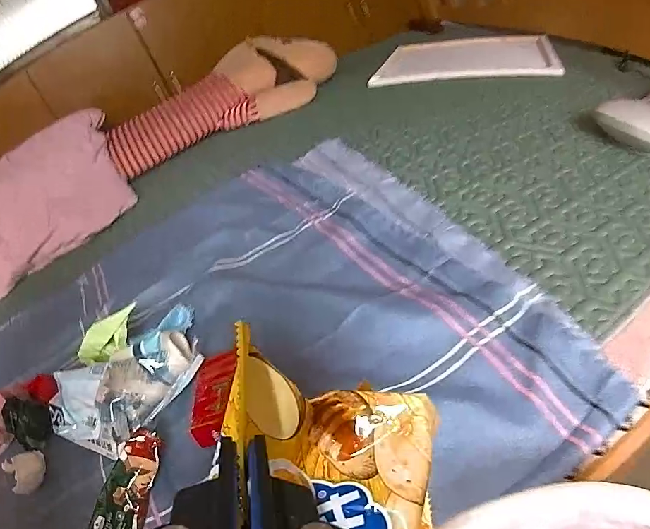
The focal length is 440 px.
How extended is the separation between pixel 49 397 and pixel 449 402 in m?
0.45

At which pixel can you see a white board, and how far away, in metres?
(471, 62), 1.011 metres

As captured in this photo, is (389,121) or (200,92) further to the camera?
(200,92)

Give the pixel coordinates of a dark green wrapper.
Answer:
[125,496]

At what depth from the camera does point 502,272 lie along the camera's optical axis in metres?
0.42

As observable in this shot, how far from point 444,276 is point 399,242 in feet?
0.28

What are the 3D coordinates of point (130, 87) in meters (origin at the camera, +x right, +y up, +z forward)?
(-0.617, 0.625, 1.277)

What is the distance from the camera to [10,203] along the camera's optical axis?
0.86m

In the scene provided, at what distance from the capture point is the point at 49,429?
0.41 m

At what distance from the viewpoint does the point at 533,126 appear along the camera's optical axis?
2.174 ft

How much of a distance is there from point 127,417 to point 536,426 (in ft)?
1.19

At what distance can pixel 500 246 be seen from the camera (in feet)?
1.50

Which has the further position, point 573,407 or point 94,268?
point 94,268

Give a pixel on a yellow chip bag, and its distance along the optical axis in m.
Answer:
(351, 447), 0.135 m

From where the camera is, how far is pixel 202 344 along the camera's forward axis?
0.46 metres

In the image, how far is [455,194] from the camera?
55.6 centimetres

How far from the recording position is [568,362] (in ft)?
1.03

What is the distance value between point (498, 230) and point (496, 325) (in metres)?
0.15

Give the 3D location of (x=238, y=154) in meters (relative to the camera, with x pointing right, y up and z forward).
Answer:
(-0.184, 0.249, 0.936)

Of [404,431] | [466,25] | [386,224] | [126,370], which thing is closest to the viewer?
[404,431]
